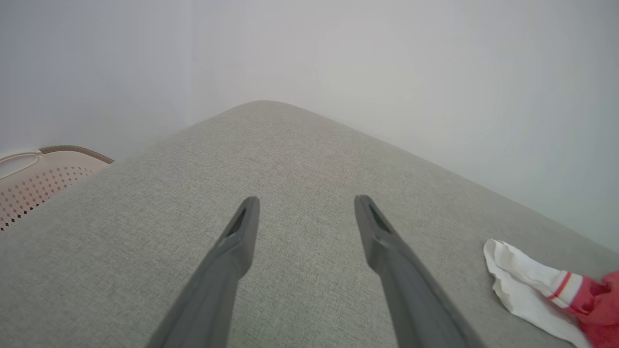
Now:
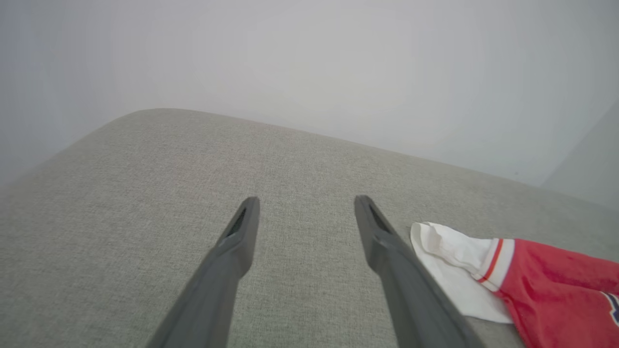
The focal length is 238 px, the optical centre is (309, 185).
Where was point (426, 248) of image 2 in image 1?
[498, 263]
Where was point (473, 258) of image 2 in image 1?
[544, 277]
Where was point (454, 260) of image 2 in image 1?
[525, 277]
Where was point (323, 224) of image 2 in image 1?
[411, 217]
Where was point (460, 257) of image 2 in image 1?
[531, 275]
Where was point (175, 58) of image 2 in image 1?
[294, 64]
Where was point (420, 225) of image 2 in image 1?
[494, 242]
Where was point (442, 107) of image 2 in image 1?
[529, 150]
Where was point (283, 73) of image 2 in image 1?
[381, 91]
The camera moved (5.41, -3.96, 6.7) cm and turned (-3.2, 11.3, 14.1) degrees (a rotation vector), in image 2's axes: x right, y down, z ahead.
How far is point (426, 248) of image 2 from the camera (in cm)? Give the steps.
Match in image 1: (498, 263)
Lens distortion: too large to triangulate
Estimated depth: about 23.2 cm
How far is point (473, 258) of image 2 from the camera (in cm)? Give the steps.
Match in image 1: (544, 277)
Lens distortion: too large to triangulate
Estimated depth: about 21.7 cm
